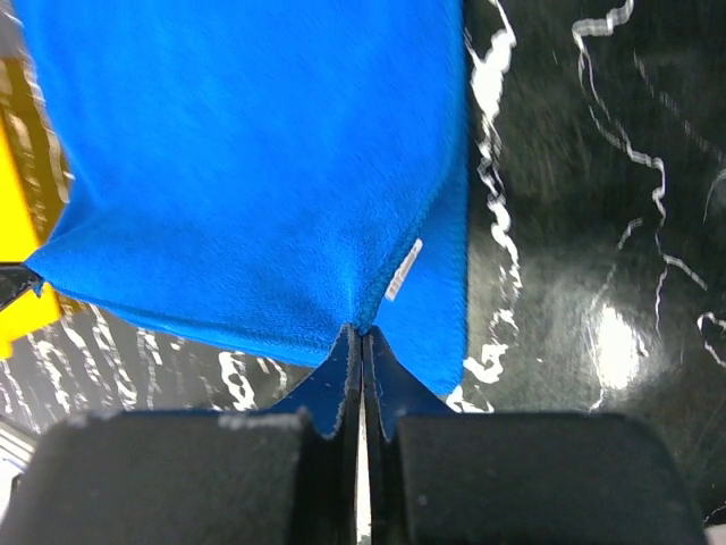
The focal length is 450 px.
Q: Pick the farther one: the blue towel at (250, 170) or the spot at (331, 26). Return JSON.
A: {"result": "blue towel at (250, 170)"}
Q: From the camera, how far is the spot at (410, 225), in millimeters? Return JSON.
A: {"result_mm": 192}
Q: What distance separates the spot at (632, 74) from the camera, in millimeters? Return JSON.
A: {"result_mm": 145}
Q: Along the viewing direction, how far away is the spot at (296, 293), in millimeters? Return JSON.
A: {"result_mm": 219}
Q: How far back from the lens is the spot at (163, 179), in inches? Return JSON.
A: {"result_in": 10.5}
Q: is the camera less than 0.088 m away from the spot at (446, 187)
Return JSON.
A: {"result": false}
